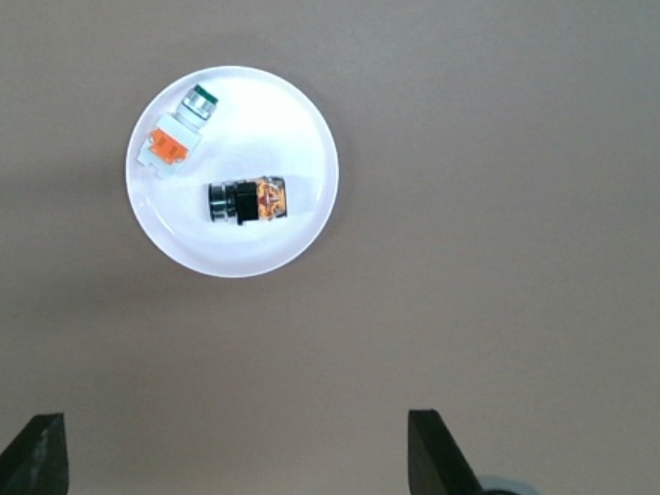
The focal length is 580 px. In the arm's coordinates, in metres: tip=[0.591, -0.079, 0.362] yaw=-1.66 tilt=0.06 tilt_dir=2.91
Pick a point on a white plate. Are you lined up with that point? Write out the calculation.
White plate: at (266, 129)
Going straight down, the gripper lands at: (261, 212)
Offset right in the picture ≈ 0.005 m
Offset up in the picture ≈ 0.069 m
Picture right, in the arm's axes = (cos(yaw), sin(yaw)) = (cos(-1.66), sin(-1.66)) = (-0.089, -0.996)
Picture up, in the arm's axes = (-sin(yaw), cos(yaw)) = (0.996, -0.089)
Move = offset right × picture right + offset up × picture up = 0.005 × (-0.089, -0.996) + 0.069 × (0.996, -0.089) = (0.068, -0.011) m
Goal = tip + move = (0.591, -0.079) + (0.068, -0.011) = (0.659, -0.090) m
Length of the move = √(0.068² + (-0.011)²) = 0.069 m
Lined up (within 0.02 m)? 0.069 ≥ 0.02, so no
